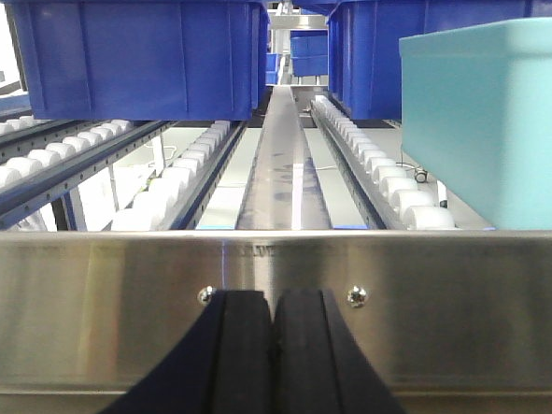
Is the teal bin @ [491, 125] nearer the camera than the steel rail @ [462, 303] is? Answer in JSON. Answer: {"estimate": false}
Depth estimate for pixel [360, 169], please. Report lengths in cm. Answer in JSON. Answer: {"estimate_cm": 45.5}
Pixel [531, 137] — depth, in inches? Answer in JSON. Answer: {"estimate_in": 8.7}
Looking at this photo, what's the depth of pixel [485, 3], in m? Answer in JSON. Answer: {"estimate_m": 0.581}
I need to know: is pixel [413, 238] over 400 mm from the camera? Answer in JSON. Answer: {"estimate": false}
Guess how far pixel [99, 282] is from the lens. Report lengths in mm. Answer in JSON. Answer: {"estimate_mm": 195}
